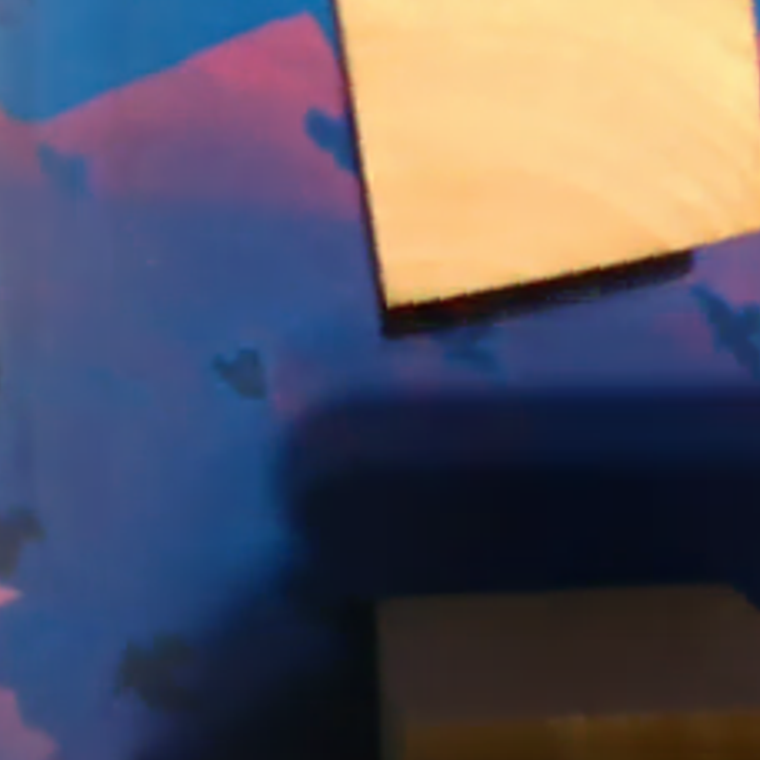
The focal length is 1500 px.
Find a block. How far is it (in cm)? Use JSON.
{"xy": [545, 1], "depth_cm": 17.9}
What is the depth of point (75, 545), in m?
0.245
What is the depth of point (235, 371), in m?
0.238
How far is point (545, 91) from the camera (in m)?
0.181
